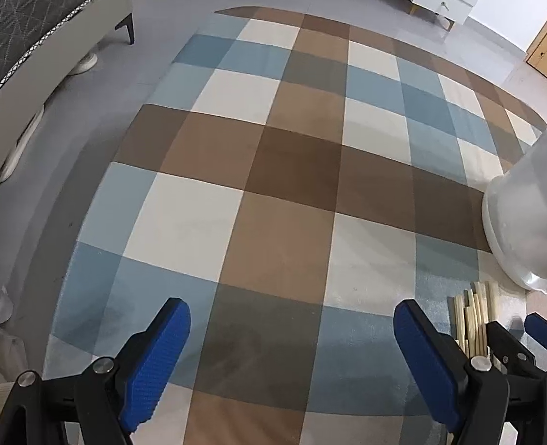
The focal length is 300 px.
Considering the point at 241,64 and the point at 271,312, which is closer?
the point at 271,312

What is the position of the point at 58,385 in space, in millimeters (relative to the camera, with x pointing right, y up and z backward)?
(-66, -49, -63)

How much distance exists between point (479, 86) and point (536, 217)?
29.2 cm

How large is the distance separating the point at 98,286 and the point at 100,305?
0.012 metres

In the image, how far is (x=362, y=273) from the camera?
0.593ft

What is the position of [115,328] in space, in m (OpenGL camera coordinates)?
(-0.092, -0.060, -0.147)

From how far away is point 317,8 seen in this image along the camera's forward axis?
1072 mm

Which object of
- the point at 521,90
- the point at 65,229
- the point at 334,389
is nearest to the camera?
the point at 334,389

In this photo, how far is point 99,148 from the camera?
1.983 ft

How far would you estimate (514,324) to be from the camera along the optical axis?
0.174 meters

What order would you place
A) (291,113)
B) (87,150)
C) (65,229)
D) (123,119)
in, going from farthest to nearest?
(123,119), (87,150), (65,229), (291,113)

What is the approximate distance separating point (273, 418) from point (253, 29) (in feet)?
1.198

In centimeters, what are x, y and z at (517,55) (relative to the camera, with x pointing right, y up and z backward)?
(187.3, 132.7, -147.1)

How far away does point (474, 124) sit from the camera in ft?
0.906

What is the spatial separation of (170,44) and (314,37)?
29.18 inches

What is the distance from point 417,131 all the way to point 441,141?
2.8cm

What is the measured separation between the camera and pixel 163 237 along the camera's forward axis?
0.176m

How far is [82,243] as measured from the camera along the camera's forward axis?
0.166m

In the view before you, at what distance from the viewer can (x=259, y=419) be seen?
136 mm

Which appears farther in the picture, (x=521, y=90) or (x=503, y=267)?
(x=521, y=90)

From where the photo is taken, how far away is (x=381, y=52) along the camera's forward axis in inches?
12.24

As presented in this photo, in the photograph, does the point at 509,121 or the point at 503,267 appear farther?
the point at 509,121
